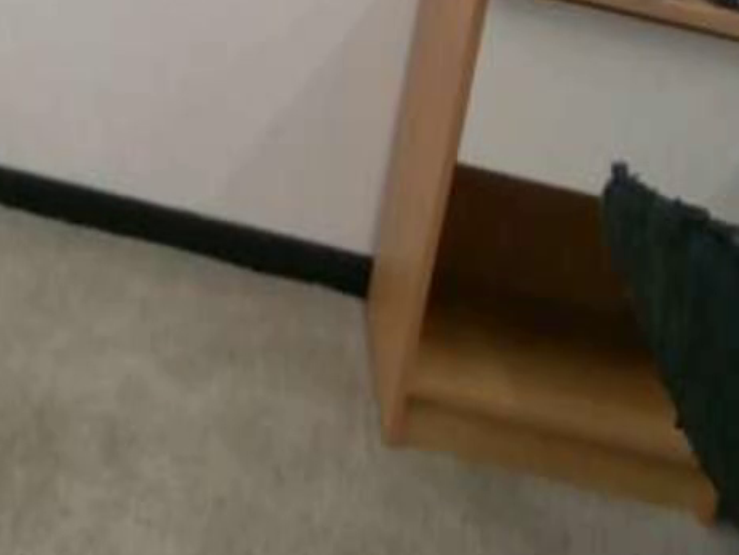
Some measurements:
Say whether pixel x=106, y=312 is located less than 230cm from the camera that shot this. yep
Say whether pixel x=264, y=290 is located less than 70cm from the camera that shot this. nope
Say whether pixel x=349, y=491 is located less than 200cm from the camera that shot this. yep
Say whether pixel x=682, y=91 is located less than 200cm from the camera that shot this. yep
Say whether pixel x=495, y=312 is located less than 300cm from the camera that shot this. yep
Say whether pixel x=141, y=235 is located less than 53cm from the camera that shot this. nope
